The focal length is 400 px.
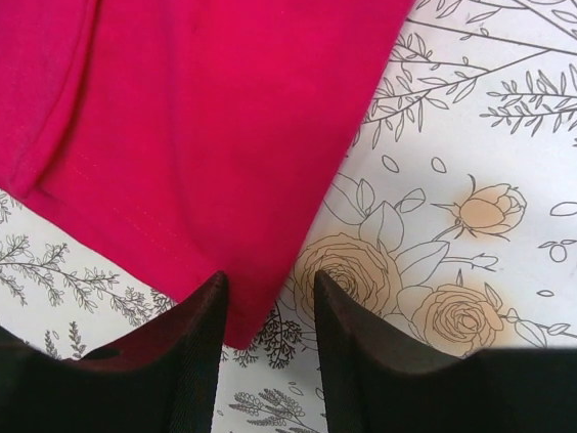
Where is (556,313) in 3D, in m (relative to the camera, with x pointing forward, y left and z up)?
(0.129, -0.085, -0.031)

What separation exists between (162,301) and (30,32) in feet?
0.436

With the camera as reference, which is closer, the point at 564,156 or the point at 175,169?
the point at 564,156

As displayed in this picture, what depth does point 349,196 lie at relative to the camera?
14.5 cm

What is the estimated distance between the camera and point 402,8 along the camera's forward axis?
0.126 m

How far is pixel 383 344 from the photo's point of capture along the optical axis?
0.081 metres

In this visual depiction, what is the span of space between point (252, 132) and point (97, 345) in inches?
5.17

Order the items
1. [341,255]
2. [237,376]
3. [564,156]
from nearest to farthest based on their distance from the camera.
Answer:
[564,156], [341,255], [237,376]

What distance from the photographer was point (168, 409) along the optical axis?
6.5 cm

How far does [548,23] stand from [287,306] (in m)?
0.125

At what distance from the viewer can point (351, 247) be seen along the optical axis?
0.147 meters

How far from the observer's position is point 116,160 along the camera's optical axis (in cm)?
16.7

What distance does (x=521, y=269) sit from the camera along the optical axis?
13.1cm

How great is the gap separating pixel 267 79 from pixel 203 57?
0.026m

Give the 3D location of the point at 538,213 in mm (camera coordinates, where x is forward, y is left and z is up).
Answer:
(127, -78, 1)

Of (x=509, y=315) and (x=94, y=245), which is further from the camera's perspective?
(x=94, y=245)

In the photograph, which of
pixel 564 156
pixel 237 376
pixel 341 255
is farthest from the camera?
pixel 237 376

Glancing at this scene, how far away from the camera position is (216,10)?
0.476 feet

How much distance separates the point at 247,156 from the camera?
0.149m

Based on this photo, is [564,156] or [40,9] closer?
[564,156]

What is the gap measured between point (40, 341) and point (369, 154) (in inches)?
7.58

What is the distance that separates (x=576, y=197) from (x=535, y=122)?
0.084ft

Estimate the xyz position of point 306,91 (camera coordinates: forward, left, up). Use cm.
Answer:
(14.1, -0.6, 4.3)
